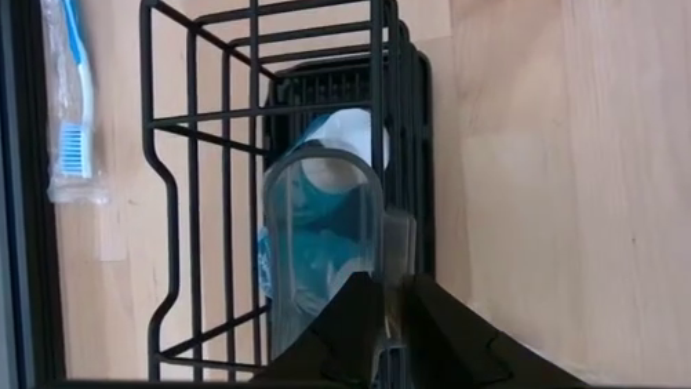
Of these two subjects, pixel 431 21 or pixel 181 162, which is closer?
pixel 431 21

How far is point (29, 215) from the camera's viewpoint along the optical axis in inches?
10.12

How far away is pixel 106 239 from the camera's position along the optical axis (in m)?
0.256

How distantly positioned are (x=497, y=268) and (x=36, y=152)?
0.265 m

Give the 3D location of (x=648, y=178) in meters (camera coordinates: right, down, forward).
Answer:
(0.125, -0.006, 0.183)

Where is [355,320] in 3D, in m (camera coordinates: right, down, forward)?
(0.002, 0.022, 0.077)

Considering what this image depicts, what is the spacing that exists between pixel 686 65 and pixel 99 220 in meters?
0.298

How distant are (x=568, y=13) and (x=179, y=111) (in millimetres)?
196

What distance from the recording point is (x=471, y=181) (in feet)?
0.663

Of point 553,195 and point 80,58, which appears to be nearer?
point 553,195

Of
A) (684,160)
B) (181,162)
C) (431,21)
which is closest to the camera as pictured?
(684,160)

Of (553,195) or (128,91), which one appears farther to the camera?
(128,91)

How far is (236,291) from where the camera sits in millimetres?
232

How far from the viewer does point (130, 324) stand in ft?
0.820

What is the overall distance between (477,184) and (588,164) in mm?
46

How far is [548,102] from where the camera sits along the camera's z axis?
0.639 feet

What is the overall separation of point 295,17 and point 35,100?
0.548ft

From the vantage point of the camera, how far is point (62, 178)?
0.861 feet

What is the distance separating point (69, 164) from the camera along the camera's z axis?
0.256 m

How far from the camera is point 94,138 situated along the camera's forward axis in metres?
0.260

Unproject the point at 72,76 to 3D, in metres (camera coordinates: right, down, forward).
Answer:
(-0.161, -0.069, 0.264)

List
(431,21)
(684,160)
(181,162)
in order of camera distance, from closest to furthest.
(684,160) → (431,21) → (181,162)

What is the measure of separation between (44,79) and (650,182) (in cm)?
32.5
